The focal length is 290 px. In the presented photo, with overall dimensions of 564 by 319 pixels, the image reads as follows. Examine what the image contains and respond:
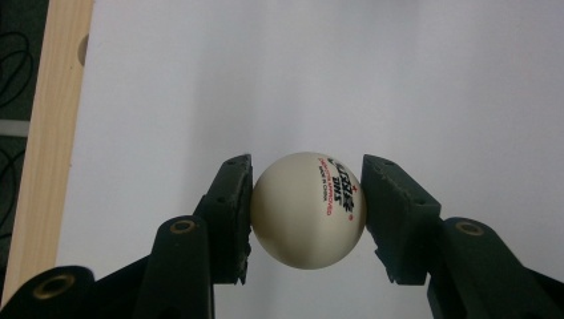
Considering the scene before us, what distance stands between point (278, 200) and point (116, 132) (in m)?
0.322

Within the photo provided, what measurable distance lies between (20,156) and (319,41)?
1.531 m

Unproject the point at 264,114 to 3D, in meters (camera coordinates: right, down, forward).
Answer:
(-0.018, -0.046, 0.295)

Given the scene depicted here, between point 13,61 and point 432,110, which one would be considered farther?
point 13,61

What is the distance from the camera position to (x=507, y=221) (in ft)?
0.791

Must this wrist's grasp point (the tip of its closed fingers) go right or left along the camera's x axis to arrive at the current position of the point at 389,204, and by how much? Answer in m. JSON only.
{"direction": "right", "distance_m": 0.020}

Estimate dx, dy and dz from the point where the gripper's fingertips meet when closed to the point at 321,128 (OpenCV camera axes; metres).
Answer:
(0.029, -0.038, 0.168)

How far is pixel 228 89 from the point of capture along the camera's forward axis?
0.306m

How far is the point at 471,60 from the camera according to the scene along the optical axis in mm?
256

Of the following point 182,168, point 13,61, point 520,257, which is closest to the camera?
point 520,257

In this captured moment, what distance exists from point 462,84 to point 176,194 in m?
0.300

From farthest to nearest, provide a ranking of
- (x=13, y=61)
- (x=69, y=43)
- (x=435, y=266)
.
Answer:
(x=13, y=61)
(x=69, y=43)
(x=435, y=266)

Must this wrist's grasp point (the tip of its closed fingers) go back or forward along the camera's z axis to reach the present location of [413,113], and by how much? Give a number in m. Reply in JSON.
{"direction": "forward", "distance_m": 0.150}

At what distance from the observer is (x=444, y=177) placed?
25.4cm

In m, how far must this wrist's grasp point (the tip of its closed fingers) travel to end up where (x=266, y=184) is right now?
0.032

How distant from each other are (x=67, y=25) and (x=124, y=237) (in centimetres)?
29.7

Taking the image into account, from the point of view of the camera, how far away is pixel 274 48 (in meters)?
0.298

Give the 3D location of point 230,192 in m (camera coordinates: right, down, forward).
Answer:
(-0.014, 0.009, 0.076)

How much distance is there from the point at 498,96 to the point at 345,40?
0.144 meters

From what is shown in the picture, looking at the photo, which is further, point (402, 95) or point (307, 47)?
point (307, 47)

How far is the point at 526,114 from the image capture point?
0.799 feet

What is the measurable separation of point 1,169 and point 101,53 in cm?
139.5

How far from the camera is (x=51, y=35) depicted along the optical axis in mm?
392

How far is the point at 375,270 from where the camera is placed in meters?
0.261

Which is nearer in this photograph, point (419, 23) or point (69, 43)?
point (419, 23)

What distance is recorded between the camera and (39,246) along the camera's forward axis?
0.373m

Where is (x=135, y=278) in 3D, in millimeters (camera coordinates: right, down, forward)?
(-32, 26, 63)
